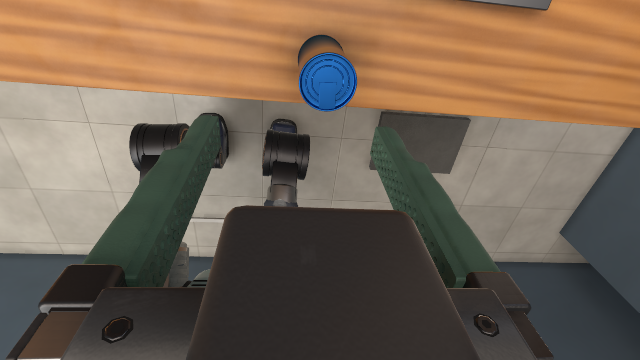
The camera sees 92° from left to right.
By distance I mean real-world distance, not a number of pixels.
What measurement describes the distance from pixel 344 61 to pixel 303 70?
0.109 feet

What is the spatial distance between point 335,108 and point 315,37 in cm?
8.5

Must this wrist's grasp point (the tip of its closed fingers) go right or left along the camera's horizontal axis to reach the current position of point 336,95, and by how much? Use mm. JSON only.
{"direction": "right", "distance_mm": 25}

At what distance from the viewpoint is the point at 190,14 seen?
0.946 feet

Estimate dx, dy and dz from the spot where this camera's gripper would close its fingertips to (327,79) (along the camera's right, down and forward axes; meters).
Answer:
(0.018, -0.058, 0.088)

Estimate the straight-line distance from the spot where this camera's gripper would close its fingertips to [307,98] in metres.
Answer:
0.106

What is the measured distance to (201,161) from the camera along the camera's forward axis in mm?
127

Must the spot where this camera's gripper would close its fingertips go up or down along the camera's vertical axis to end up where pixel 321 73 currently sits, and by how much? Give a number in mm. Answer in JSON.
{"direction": "up", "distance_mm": 62}

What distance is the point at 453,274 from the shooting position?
86 mm

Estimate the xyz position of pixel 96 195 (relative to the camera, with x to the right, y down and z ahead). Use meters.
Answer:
(-0.905, 0.063, 1.266)

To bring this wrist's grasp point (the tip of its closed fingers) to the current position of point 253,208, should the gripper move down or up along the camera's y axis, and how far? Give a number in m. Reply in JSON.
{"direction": "down", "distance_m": 0.028}

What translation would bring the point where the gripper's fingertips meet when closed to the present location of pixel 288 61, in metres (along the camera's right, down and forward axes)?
(-0.020, -0.097, 0.151)

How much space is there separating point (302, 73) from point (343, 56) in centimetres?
3.5

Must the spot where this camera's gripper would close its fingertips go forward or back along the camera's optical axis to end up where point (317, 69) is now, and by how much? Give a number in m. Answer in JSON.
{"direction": "forward", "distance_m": 0.083}

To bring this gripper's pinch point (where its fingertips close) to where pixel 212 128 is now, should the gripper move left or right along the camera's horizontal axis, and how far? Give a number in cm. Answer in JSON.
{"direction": "left", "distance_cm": 3.8}

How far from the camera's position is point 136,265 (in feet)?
0.254

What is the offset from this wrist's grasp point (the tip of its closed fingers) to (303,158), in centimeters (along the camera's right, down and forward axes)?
(-2.6, -2.5, 54.5)

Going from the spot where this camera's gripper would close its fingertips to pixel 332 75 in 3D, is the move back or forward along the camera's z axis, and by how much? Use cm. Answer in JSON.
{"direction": "forward", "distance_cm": 8.7}

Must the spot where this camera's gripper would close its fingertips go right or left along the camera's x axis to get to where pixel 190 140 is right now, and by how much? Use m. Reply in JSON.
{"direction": "left", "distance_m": 0.043}

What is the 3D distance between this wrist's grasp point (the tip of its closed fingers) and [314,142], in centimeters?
104.0
